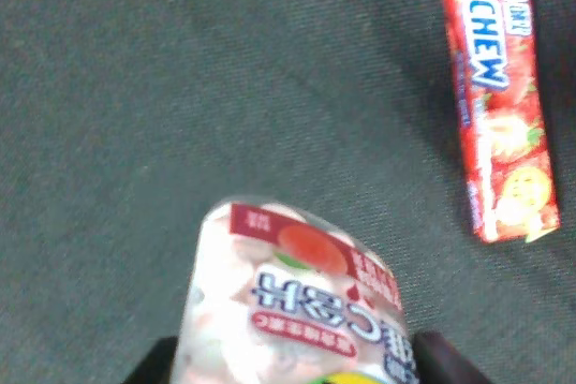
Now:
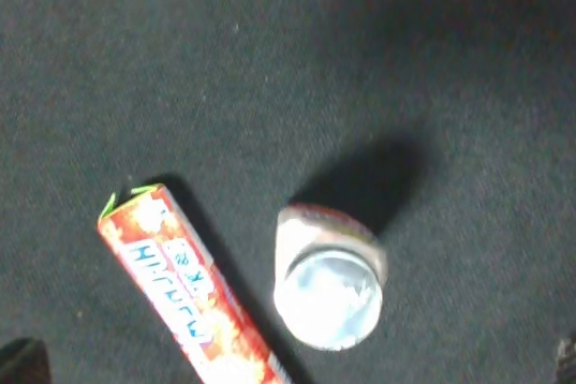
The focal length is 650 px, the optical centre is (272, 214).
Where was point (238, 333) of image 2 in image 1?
[534, 89]
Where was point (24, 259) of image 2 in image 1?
out of view
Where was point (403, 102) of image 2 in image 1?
out of view
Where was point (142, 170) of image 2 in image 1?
out of view
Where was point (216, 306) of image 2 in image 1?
[525, 53]
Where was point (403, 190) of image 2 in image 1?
out of view
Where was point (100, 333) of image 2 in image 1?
[372, 55]
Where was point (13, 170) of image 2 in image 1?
out of view
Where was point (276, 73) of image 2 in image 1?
out of view
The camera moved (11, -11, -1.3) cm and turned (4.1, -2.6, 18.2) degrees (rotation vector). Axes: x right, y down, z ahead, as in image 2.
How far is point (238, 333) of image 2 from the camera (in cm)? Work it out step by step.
Same point in image 1: (534, 89)
Lens distortion: small
With the camera's turn undone = (534, 89) rotated by (-4.1, 2.6, -18.2) degrees = (519, 54)
Disparity in x = 519 - 238 = 281 px
Pixels from centre = 519 - 272 = 247 px
Depth = (focal length * move right - pixels from centre * move ahead) / disparity = (650 * 11 - 247 * (-1.3)) / 281 = (7150 - (-321.1)) / 281 = 7471.1 / 281 = 26.6 cm
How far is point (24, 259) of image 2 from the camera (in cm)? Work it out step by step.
Same point in image 1: out of view, so can't triangulate
Depth ~ 28.3 cm
